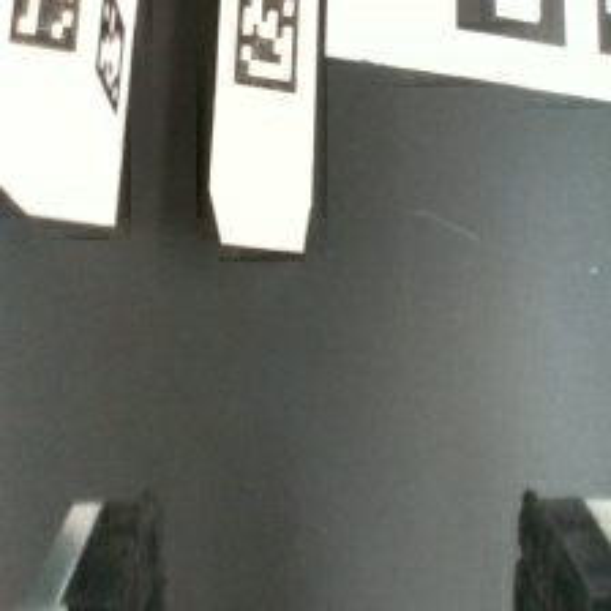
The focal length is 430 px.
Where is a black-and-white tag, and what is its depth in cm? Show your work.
Position in the image: (50, 31)
Edge pixels: (12, 25), (77, 25)
Span in the image = 77 - 12 = 65 px
True span ≈ 1.9 cm
Distance = focal length × true span / span in the image = 430 × 1.9 / 65 = 12.6 cm
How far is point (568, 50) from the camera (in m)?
0.179
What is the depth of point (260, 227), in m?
0.144
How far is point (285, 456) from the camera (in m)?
0.151
